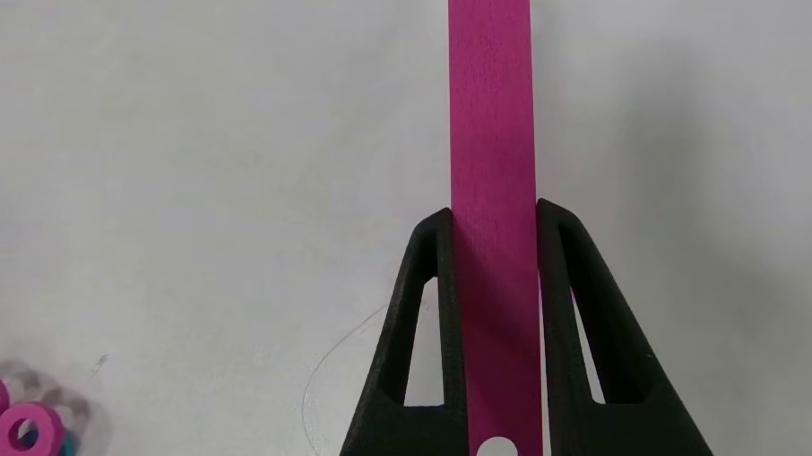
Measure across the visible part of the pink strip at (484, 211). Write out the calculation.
Physical span: about 1.8 cm
Edges: (451, 212), (536, 210)
Apparent span = sqrt((536 - 451)^2 + (212 - 210)^2) = 85 px
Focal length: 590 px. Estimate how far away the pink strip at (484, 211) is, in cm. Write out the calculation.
Distance = focal length * physical span / apparent span = 590 * 1.8 / 85 = 12.5 cm
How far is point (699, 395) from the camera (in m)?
0.17
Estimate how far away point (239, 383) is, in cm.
18.2
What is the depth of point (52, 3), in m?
0.21
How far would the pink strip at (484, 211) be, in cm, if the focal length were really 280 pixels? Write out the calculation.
Distance = focal length * physical span / apparent span = 280 * 1.8 / 85 = 5.9 cm
